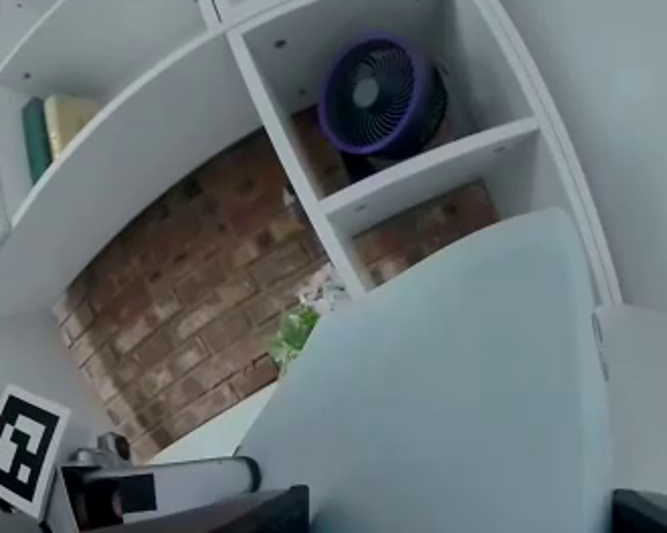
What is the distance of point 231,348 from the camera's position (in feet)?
2.30

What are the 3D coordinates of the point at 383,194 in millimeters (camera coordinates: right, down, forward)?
(53, -82, 356)

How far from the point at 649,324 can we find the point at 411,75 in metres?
0.40

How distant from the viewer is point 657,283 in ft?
0.90

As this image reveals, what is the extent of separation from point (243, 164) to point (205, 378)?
475mm

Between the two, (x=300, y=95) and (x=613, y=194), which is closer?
(x=613, y=194)

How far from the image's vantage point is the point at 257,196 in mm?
687

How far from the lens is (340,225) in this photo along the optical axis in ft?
1.32

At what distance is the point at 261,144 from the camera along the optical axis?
0.69 meters

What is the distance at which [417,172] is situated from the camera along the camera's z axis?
12.61 inches

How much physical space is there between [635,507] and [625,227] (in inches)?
18.55

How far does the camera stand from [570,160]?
0.29 meters

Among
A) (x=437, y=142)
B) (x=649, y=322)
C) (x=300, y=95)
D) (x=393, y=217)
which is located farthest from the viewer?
(x=393, y=217)

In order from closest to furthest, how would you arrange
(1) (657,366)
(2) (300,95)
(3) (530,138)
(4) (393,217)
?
(1) (657,366) < (3) (530,138) < (2) (300,95) < (4) (393,217)

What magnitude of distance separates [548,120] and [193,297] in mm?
728

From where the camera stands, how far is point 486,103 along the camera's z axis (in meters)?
0.39

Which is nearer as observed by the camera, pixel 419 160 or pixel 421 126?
pixel 419 160

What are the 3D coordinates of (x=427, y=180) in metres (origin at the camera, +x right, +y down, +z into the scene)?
(0.110, -0.111, 0.377)

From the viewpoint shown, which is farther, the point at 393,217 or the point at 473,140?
the point at 393,217

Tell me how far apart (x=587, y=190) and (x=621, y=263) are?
0.18 m

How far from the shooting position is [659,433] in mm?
107

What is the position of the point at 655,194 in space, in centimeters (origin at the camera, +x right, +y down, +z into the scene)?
(38.3, -12.6, 25.5)

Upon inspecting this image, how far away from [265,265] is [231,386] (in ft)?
0.95
